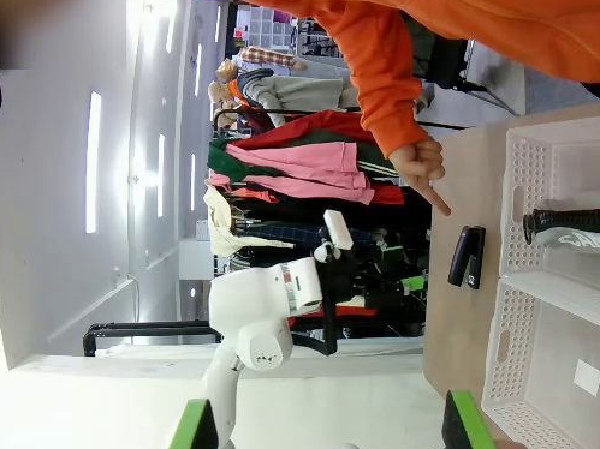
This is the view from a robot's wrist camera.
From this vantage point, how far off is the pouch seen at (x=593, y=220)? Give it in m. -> 0.389 meters.
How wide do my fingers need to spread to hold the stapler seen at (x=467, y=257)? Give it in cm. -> 5.5 centimeters.
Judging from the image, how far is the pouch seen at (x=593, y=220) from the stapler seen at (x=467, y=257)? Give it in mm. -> 391 millimeters.
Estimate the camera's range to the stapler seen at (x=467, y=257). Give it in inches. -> 30.7 inches.
